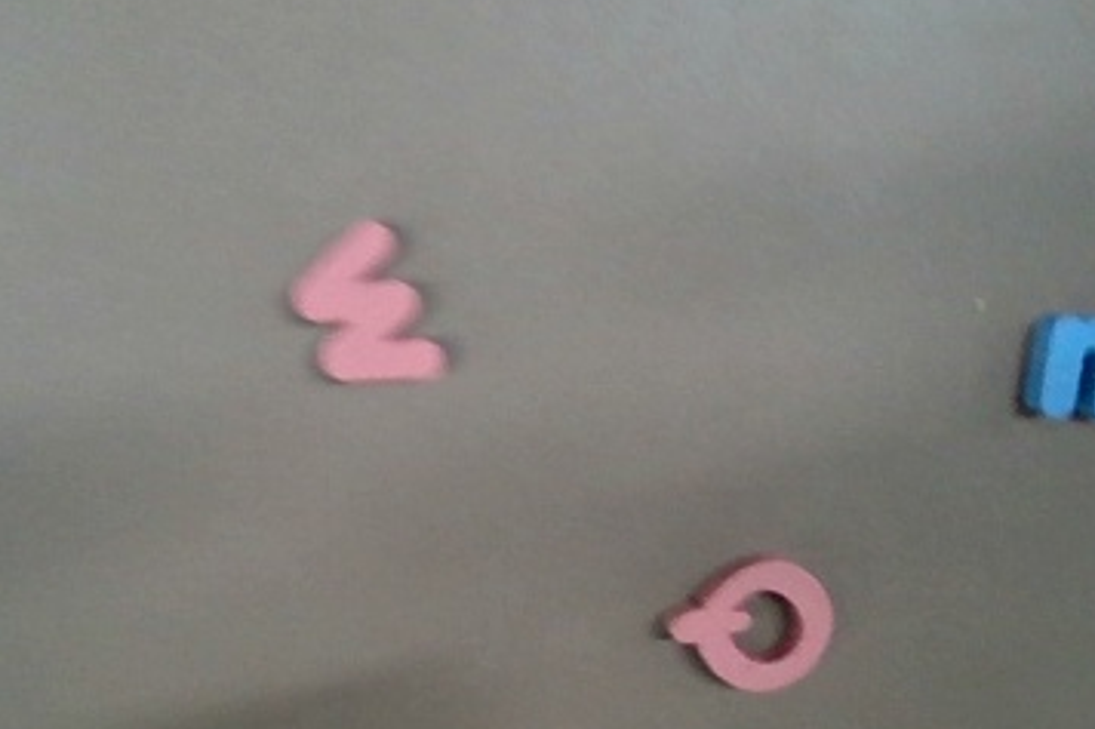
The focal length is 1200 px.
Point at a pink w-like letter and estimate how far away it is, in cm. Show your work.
Position in the image: (370, 302)
Endpoints: (332, 245), (390, 381)
Size in the image = √((390 − 332)² + (381 − 245)²) = 148 px
Physical size ≈ 3.1 cm
Depth = focal length × physical size / size in the image = 1200 × 3.1 / 148 = 25.1 cm
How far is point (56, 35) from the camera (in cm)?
24.5
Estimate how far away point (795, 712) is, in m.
0.294
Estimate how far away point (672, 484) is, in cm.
27.9
